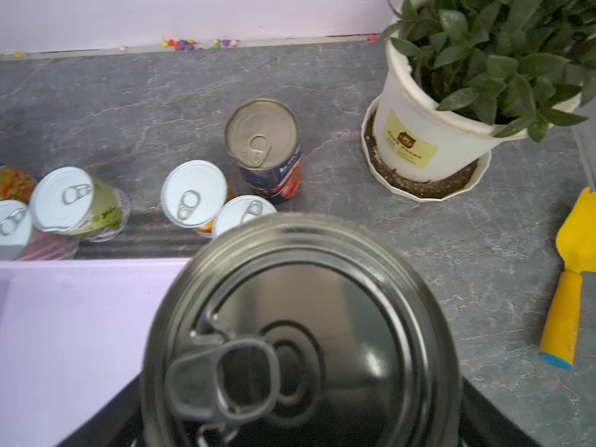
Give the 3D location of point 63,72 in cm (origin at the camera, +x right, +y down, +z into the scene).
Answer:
(-38.7, -23.2, 40.1)

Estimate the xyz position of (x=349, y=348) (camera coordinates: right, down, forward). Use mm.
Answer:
(14, 32, 70)

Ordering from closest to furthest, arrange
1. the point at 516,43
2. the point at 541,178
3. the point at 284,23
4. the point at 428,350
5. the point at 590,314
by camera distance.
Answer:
the point at 428,350, the point at 516,43, the point at 590,314, the point at 541,178, the point at 284,23

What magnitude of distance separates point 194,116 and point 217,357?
38.2cm

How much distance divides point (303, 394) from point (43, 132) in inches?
20.84

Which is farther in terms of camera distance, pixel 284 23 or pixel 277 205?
pixel 284 23

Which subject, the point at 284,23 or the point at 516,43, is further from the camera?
the point at 284,23

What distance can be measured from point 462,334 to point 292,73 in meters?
0.402

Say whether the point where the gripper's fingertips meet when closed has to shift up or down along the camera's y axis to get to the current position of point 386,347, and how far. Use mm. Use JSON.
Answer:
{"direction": "up", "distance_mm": 16}

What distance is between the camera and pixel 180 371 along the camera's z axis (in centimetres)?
6.8

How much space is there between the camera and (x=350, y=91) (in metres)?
0.372

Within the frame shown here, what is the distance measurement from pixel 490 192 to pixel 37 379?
60.1cm

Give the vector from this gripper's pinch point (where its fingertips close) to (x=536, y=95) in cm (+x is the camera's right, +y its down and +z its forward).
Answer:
(16.6, -13.1, 7.8)

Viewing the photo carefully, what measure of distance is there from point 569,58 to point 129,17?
507 mm

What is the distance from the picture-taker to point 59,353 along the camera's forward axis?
0.995 ft

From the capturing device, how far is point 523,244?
1.037ft

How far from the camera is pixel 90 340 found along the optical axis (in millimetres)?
305

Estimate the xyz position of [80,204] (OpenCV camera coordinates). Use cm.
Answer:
(-24.9, -2.1, 28.3)

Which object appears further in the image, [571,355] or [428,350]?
[571,355]

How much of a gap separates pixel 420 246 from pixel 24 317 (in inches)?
19.89

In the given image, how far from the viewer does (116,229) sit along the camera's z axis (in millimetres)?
330

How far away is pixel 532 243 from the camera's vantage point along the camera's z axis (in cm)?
31.6

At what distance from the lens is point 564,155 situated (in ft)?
1.112

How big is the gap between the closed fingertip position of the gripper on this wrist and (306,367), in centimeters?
2.9

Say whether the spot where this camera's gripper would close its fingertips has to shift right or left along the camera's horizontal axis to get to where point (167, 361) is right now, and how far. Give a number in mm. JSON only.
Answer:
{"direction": "left", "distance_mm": 35}

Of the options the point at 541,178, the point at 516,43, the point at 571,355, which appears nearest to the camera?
the point at 516,43

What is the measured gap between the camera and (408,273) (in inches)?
2.84
